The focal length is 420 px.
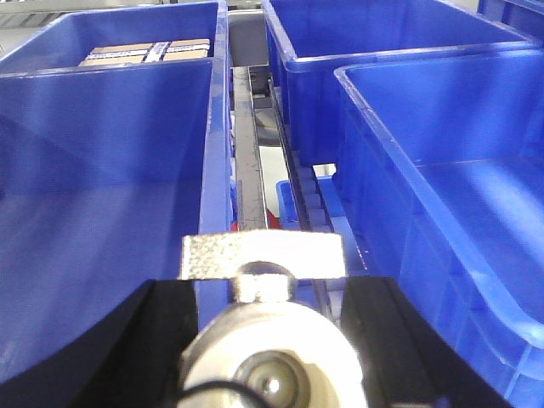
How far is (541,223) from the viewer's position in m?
0.503

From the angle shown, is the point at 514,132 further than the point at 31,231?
Yes

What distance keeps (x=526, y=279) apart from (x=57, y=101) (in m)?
0.583

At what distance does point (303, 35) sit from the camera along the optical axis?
3.439ft

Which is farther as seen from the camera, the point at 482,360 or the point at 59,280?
the point at 59,280

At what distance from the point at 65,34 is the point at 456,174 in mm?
748

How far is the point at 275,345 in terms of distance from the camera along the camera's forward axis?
9.0 centimetres

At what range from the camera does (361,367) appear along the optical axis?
0.086 m

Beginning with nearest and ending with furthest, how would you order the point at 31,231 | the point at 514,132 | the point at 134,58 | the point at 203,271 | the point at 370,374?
the point at 370,374
the point at 203,271
the point at 31,231
the point at 514,132
the point at 134,58

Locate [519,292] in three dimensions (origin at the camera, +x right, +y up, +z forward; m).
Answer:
(0.265, -0.111, 0.435)

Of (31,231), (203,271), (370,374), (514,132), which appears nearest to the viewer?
(370,374)

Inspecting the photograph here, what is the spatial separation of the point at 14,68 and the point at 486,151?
710 mm

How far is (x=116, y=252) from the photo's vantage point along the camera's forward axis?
0.497 metres

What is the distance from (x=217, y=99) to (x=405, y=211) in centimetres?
22.9

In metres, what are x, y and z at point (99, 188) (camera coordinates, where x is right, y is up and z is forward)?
(-0.229, -0.004, 0.590)

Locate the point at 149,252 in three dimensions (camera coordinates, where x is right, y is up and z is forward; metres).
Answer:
(-0.132, -0.078, 0.489)

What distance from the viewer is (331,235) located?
4.54 inches

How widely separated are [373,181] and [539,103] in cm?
31.8

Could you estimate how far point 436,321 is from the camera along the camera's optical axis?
0.303 m

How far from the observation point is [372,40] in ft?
3.439

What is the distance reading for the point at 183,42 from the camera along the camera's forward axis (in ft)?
3.310

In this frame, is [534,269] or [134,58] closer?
[534,269]

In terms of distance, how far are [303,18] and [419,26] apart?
0.283 meters
